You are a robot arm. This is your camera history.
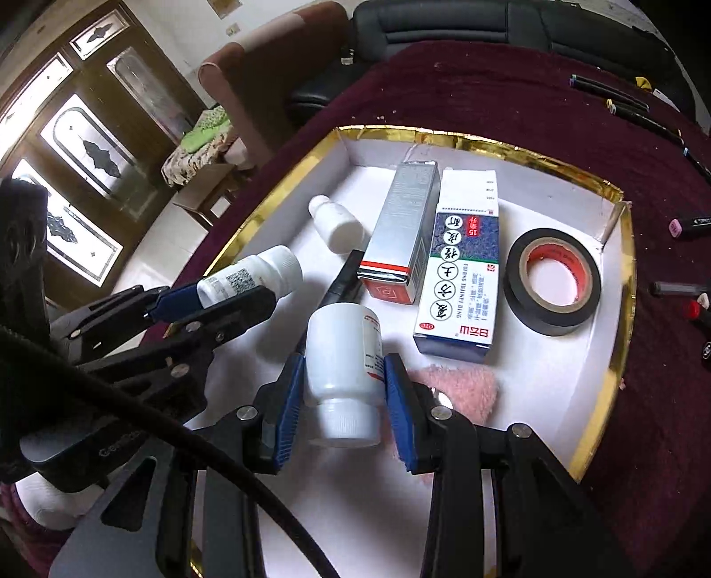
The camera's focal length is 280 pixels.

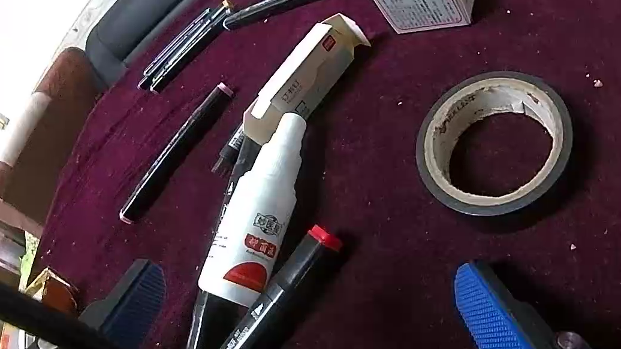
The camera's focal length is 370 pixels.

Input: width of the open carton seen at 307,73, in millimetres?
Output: About 30 millimeters.
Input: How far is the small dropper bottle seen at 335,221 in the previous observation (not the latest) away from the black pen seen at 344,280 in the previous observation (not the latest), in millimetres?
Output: About 36 millimeters.
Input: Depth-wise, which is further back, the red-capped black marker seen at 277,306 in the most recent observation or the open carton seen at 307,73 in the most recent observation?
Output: The open carton.
